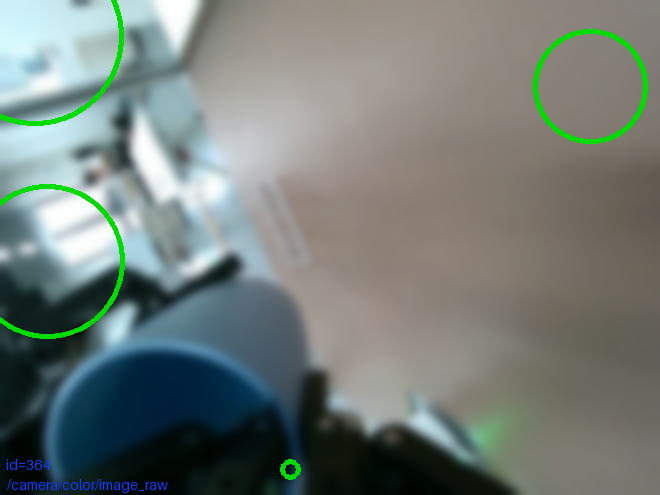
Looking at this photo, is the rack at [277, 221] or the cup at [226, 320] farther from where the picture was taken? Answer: the rack
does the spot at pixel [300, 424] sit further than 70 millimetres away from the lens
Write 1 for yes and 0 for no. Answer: 1
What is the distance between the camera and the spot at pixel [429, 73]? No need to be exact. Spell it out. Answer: four hundred thirty-six millimetres
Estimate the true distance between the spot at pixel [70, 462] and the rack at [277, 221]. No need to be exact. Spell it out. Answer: nine hundred forty-two millimetres
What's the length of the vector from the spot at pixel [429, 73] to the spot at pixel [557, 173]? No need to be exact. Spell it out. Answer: one hundred seventy-three millimetres
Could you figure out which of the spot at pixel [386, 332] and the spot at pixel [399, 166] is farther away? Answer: the spot at pixel [386, 332]
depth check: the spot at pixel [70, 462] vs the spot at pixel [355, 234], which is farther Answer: the spot at pixel [355, 234]
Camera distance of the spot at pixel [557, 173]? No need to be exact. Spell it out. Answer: three hundred seventy-one millimetres
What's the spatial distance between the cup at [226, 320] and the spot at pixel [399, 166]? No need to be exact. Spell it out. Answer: four hundred fifty-nine millimetres
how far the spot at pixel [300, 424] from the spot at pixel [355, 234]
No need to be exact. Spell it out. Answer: six hundred thirty-eight millimetres
